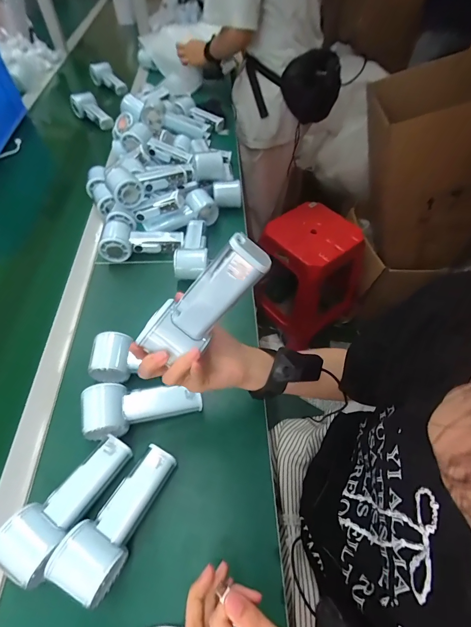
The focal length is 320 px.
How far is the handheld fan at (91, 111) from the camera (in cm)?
93.9
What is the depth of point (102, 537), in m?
0.331
